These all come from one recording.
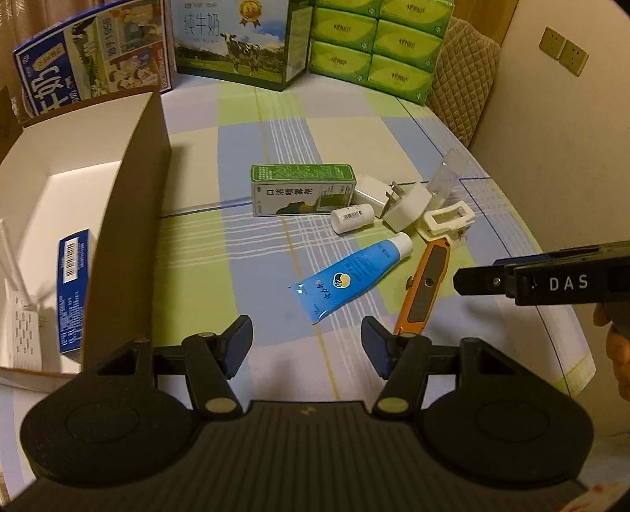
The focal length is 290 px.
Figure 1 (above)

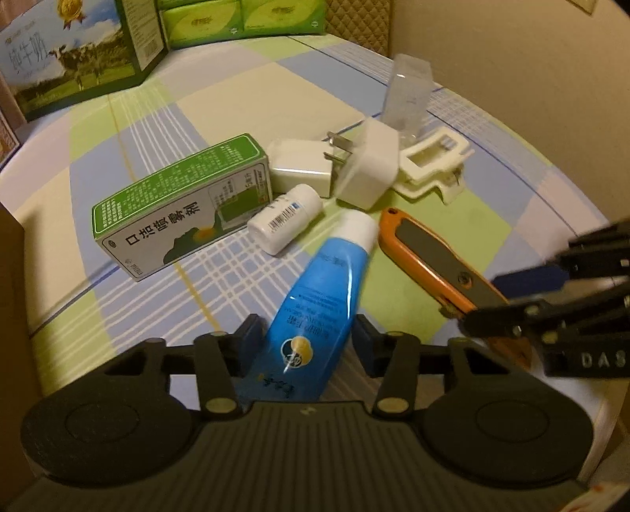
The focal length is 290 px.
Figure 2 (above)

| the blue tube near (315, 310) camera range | 151 millimeters |
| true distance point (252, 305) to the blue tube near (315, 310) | 44 millimeters |
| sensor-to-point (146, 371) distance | 68 millimeters |
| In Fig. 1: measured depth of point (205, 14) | 402 millimeters |
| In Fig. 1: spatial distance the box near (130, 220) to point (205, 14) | 461 millimeters |
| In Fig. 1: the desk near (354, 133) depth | 453 millimeters |
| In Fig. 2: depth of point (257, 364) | 137 millimeters |
